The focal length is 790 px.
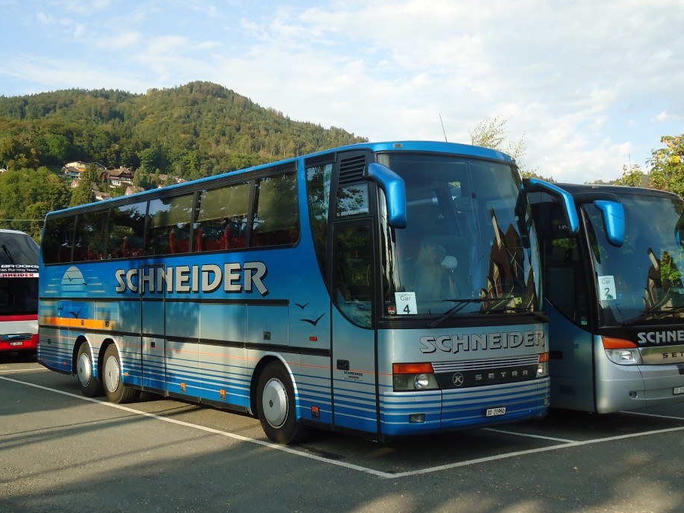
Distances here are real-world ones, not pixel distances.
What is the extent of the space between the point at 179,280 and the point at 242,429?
2.49m

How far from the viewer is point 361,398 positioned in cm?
821

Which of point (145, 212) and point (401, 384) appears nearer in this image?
point (401, 384)

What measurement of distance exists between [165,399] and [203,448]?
17.7 ft

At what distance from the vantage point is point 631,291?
9796 millimetres

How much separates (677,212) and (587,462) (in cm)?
415

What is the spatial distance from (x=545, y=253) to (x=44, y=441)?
6.87m

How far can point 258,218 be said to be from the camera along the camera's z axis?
1021 centimetres

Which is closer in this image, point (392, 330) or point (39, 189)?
point (392, 330)

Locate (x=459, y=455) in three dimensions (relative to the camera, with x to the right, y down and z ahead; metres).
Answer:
(1.32, 2.24, 8.81)

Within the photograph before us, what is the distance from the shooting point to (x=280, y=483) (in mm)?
7554

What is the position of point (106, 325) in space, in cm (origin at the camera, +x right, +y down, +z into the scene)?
(-414, 121, 1406)

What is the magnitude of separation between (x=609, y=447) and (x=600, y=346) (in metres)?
1.22

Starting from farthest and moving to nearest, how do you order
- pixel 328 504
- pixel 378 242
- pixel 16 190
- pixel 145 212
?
pixel 16 190
pixel 145 212
pixel 378 242
pixel 328 504

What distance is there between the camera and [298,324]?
9246 mm

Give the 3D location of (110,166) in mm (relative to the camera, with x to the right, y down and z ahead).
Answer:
(-21337, -8263, 73966)

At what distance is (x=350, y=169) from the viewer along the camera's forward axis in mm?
8645

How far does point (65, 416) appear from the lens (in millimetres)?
12279

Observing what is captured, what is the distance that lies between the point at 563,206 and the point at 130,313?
744 cm

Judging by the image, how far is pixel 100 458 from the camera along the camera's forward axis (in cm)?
899

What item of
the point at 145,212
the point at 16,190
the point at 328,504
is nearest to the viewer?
the point at 328,504

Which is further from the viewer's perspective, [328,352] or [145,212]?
[145,212]

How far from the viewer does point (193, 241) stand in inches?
458
